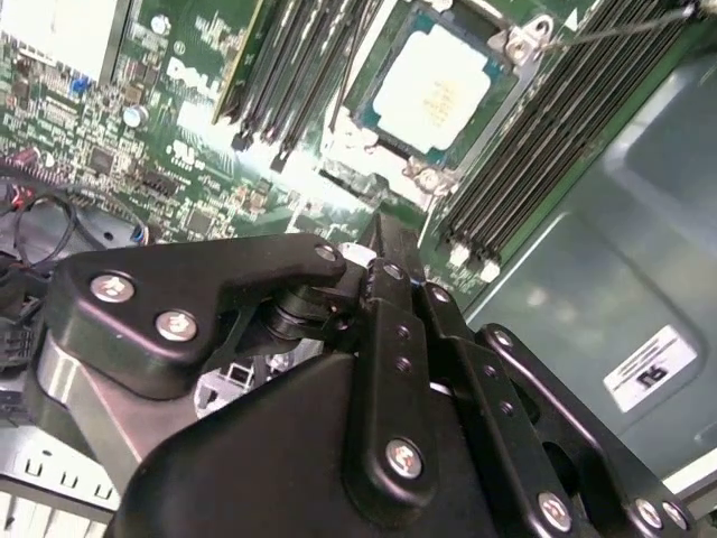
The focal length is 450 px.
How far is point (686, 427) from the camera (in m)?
0.128
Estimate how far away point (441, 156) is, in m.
0.223
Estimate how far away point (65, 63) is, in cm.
20.5
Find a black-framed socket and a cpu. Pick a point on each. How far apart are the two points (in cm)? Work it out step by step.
Black-framed socket: pixel (355, 111), depth ≈ 21.4 cm
Cpu: pixel (437, 89), depth ≈ 20.2 cm
Gap across the image ≈ 3.8 cm
Depth gap = 21.4 - 20.2 = 1.2 cm
Straight-line distance = sqrt(gap across the image^2 + depth gap^2) = sqrt(3.8^2 + 1.2^2) = 4.0 cm
